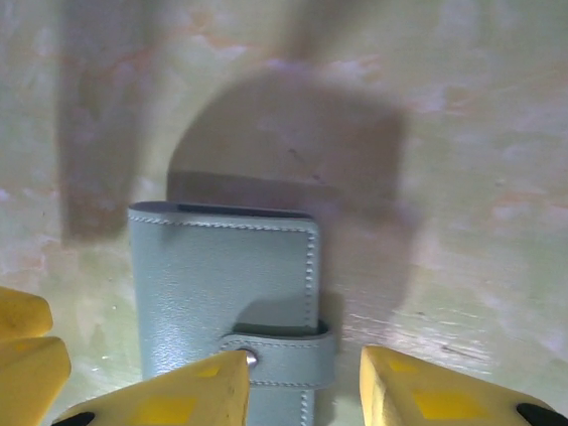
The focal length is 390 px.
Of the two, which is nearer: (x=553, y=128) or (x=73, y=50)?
(x=553, y=128)

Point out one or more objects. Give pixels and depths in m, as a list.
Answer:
- card holder (224, 274): 0.143 m

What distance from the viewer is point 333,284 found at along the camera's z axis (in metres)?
0.15

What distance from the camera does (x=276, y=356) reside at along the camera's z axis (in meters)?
0.14

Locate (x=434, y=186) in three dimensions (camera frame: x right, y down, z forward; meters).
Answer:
(0.053, -0.009, 0.136)

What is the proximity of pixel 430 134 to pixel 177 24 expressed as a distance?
103mm

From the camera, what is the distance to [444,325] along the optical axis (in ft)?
0.47

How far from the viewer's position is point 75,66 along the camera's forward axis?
0.543 feet

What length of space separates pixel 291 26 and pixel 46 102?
112 mm

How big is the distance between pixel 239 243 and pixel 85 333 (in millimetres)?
108

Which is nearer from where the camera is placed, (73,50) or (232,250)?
(232,250)

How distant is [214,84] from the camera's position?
5.92 inches

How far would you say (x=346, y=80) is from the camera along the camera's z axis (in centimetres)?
13.7

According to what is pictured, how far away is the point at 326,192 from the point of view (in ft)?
0.48

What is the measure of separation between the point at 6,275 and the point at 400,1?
0.22 meters

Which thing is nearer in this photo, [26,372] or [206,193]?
[26,372]

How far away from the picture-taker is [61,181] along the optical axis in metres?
0.18

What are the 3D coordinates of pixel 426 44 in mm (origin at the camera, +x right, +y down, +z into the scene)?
(47, -56, 128)
